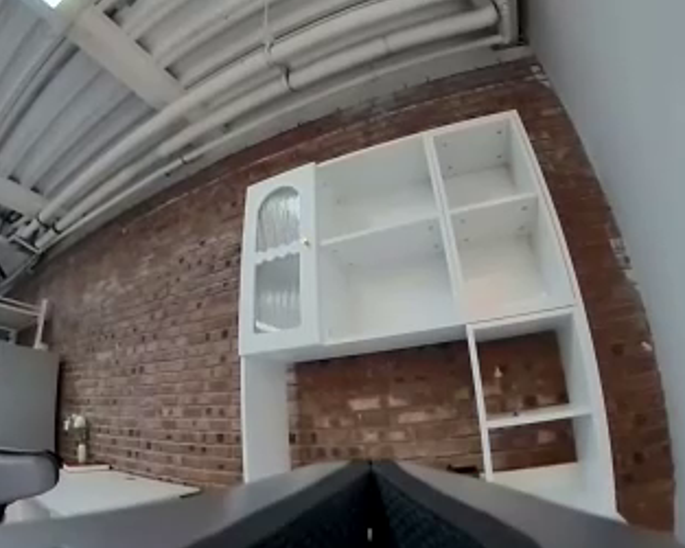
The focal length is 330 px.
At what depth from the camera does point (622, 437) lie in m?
0.73

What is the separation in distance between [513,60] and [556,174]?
0.72m

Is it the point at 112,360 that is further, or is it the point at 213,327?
the point at 112,360

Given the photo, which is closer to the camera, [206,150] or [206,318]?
[206,318]

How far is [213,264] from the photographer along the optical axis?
5.432 feet

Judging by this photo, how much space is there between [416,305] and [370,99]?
1.14 meters

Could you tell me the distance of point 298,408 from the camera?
1208 millimetres

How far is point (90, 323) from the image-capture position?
6.707 ft

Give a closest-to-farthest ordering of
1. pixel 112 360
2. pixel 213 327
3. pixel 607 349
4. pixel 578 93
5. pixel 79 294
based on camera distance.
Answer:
pixel 607 349, pixel 578 93, pixel 213 327, pixel 112 360, pixel 79 294

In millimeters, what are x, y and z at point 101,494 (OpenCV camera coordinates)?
(-1001, 868, 1029)

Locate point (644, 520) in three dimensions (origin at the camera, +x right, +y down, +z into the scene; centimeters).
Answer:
(90.5, 73.8, 60.4)

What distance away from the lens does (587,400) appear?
624mm

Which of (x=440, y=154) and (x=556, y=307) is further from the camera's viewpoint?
(x=440, y=154)

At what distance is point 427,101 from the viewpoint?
1459 millimetres

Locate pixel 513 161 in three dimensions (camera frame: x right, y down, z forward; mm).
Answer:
(574, -393, 1018)

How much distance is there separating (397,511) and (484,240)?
1.08 meters

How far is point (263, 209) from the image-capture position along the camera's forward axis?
3.869ft

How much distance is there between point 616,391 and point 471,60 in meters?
1.57

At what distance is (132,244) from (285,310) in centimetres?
169.4

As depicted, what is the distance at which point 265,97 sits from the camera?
1526mm

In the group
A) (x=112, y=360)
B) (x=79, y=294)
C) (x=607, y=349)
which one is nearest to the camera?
(x=607, y=349)

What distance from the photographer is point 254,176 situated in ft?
5.74

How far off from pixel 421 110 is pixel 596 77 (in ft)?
2.54
